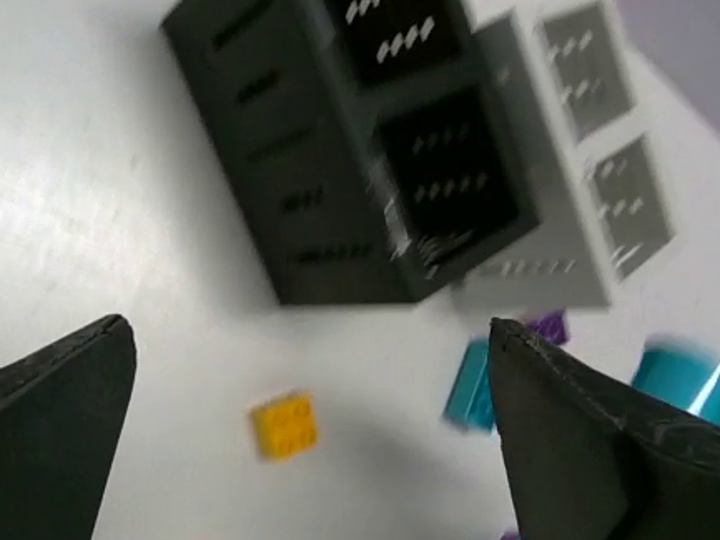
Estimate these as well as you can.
**Question:** What's the range from the camera to the surface at x=504, y=27?
A) 0.602 m
B) 0.373 m
**Answer:** B

**Question:** What's the 3D distance the surface at x=498, y=47 to the surface at x=504, y=27?
**Answer:** 0.013 m

**Question:** what is distance of the surface at x=208, y=250 to the camera
A) 0.726 m
B) 0.387 m
**Answer:** B

**Question:** Please verify whether the lens is less than 0.8 m from the surface at x=110, y=497.
A) No
B) Yes
**Answer:** B

**Question:** 0.6 m — is the surface at x=207, y=457 closer than that to the camera?
A) Yes
B) No
**Answer:** A

**Question:** Pick the farther one: the surface at x=195, y=58 or the surface at x=416, y=311.
A) the surface at x=416, y=311
B) the surface at x=195, y=58
**Answer:** A

**Question:** How far apart are the surface at x=195, y=58 and the surface at x=416, y=311 in real space, point to point?
A) 0.440 m
B) 0.233 m
**Answer:** B

